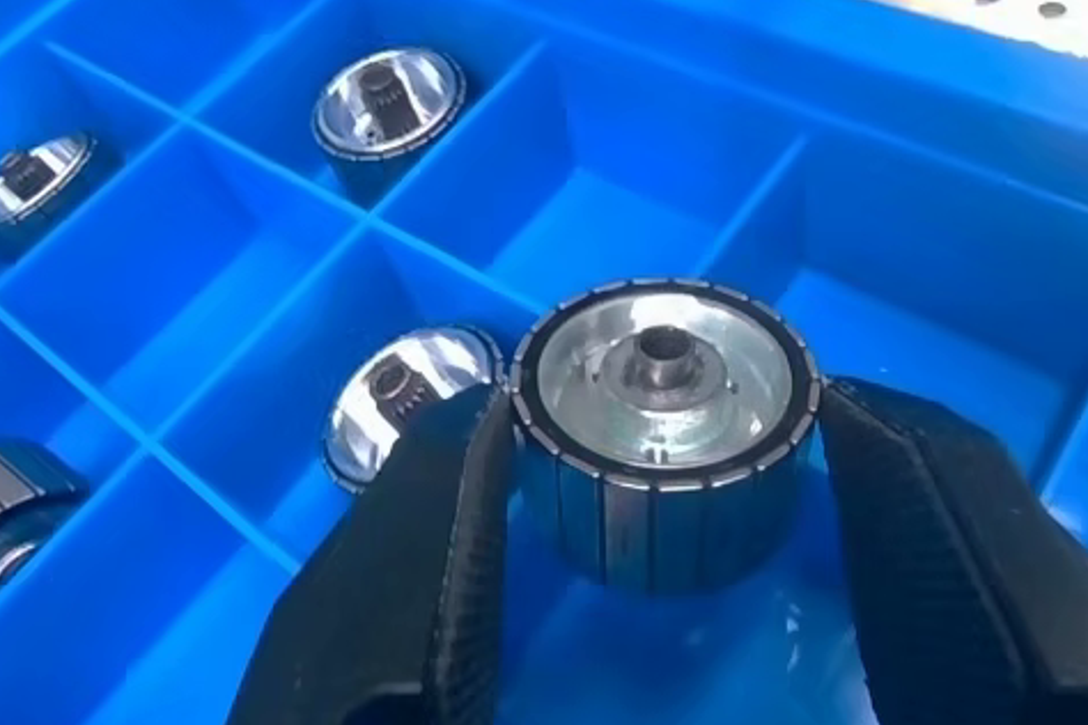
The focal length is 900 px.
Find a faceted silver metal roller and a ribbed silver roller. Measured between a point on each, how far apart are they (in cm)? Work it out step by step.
Faceted silver metal roller: pixel (666, 395), depth ~ 11.0 cm
Ribbed silver roller: pixel (40, 184), depth ~ 19.5 cm
Offset across the image ~ 13.5 cm
Depth offset = 19.5 - 11.0 = 8.5 cm
Total distance = sqrt(offset across the image**2 + depth offset**2) = sqrt(13.5**2 + 8.5**2) = 16.0 cm
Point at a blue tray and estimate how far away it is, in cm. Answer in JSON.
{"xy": [662, 97], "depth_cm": 16.1}
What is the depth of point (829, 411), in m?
0.102
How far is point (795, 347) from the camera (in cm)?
11.3
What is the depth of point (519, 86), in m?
0.170
